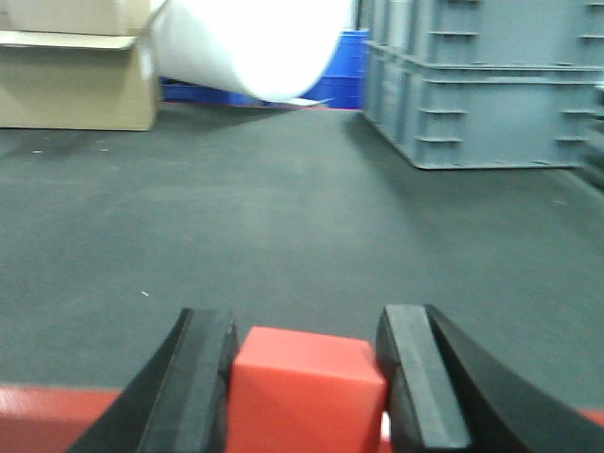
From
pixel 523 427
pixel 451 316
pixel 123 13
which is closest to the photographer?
pixel 523 427

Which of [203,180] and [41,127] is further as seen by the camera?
[41,127]

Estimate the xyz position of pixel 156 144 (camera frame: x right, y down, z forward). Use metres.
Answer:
(-0.355, -0.160, 1.140)

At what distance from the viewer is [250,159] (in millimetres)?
1066

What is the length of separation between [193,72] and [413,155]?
708 millimetres

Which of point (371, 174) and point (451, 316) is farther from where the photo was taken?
point (371, 174)

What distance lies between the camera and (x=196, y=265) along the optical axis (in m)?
0.662

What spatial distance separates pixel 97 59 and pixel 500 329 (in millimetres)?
1079

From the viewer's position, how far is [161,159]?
1.049m

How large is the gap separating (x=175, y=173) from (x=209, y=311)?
919 mm

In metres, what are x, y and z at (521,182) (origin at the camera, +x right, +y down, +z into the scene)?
(0.457, -0.059, 0.984)

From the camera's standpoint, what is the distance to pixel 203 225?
0.774 m

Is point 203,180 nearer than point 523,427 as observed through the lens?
No

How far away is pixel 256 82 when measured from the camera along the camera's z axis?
1316 mm

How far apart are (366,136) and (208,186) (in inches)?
20.09

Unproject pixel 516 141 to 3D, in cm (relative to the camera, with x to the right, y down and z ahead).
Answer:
(46.1, -15.0, 101.4)

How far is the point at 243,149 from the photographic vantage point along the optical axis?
113.1 centimetres

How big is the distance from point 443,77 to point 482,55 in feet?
0.280

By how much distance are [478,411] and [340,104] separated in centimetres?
177.3

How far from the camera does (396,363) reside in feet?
0.300

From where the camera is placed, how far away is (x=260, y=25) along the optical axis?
1.255 meters

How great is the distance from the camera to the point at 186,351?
9.0 cm

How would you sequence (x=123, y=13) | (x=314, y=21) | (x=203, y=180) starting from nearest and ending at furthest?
(x=203, y=180)
(x=123, y=13)
(x=314, y=21)
